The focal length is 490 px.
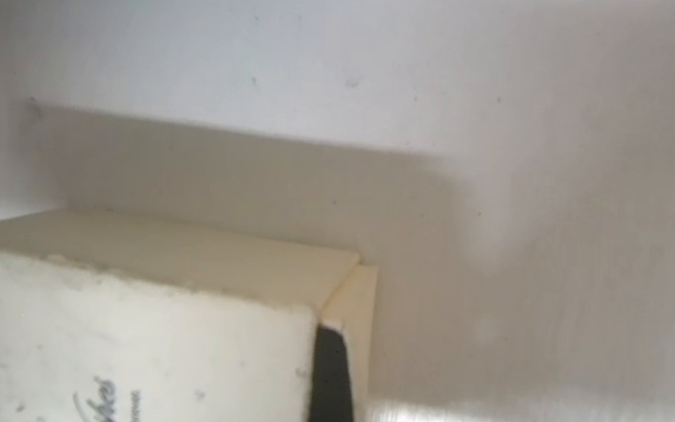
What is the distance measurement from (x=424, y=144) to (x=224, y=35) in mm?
49

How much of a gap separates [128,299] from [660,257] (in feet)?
0.351

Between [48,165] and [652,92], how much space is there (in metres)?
0.137

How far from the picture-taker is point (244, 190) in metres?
0.114

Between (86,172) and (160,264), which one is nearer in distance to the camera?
(160,264)

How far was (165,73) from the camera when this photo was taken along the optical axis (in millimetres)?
113

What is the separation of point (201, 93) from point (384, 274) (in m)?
0.056

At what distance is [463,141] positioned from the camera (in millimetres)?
104

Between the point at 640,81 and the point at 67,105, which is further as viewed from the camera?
the point at 67,105

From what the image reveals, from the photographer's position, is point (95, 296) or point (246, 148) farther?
point (246, 148)

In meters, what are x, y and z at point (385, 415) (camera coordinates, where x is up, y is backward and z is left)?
(-0.046, -0.118, -0.012)

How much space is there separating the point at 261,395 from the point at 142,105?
6.8cm

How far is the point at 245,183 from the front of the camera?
4.47 inches

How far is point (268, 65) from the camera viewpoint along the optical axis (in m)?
0.109

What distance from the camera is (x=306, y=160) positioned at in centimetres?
11.0

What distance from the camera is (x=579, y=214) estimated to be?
10.2cm

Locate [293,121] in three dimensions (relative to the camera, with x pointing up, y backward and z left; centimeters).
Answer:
(1.9, -10.9, 0.9)

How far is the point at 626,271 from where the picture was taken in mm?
102

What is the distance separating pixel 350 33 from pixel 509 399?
3.37 inches

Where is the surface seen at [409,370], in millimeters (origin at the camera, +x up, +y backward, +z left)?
(-35, -115, -18)

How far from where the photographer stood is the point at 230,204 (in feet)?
0.377
